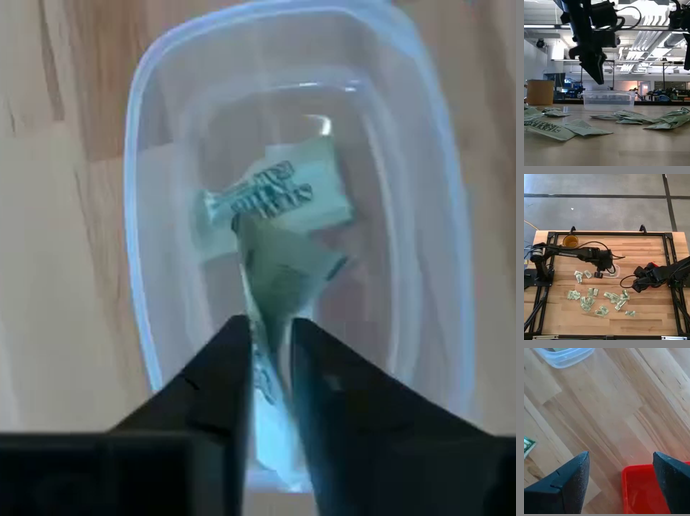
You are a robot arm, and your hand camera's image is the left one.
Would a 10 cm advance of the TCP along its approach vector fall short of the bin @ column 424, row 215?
no

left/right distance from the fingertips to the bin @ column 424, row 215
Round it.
6 cm right

